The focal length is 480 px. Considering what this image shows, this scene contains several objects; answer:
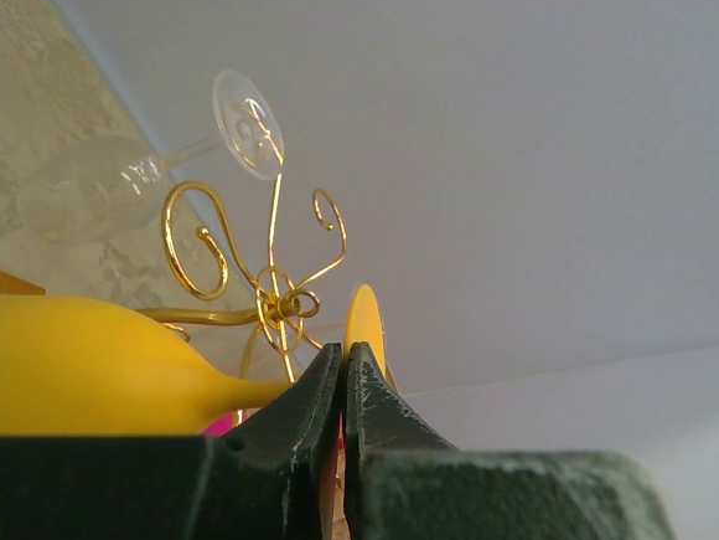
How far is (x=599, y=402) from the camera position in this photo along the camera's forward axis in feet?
3.027

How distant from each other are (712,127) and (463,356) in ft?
1.936

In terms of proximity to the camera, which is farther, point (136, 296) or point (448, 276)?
point (448, 276)

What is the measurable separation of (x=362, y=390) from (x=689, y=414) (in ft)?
3.221

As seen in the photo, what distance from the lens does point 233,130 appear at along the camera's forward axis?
0.282 meters

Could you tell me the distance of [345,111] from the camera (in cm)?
69.4

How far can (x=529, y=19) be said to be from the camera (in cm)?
59.2

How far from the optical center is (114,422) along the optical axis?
15.6cm

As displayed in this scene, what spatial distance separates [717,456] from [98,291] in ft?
3.212

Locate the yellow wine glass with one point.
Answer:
[83,363]

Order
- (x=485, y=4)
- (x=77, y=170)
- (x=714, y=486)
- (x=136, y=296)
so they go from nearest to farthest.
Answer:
1. (x=77, y=170)
2. (x=485, y=4)
3. (x=136, y=296)
4. (x=714, y=486)

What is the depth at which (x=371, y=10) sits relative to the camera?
607 millimetres

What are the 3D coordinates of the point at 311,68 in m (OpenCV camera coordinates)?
(-0.065, -0.274, 0.659)

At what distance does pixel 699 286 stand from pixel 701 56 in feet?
1.363

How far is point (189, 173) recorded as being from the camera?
782 mm

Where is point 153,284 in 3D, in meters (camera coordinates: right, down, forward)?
(-0.280, 0.020, 0.661)

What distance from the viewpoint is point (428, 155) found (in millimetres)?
726

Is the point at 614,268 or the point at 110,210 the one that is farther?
the point at 614,268
